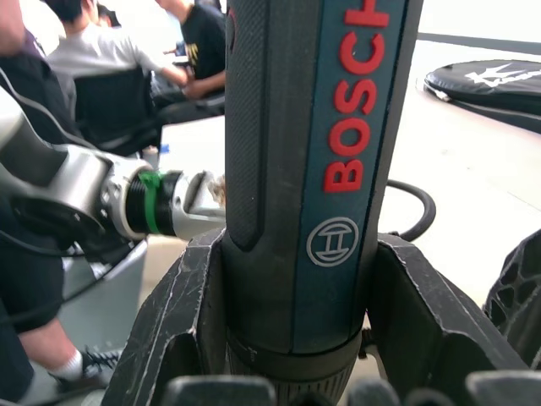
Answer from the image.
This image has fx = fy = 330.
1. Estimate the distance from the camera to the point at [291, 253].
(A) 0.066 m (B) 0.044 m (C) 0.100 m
(A) 0.066 m
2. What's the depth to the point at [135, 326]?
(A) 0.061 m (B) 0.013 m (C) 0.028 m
(A) 0.061 m
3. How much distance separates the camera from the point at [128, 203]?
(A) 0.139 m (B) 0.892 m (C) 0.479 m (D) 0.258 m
(D) 0.258 m
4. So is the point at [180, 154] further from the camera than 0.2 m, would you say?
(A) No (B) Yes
(B) Yes
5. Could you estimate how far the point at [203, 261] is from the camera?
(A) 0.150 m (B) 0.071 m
(B) 0.071 m
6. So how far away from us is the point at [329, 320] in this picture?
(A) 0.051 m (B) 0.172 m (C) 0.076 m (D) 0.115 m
(C) 0.076 m
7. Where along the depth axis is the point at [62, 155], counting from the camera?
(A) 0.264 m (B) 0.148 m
(A) 0.264 m
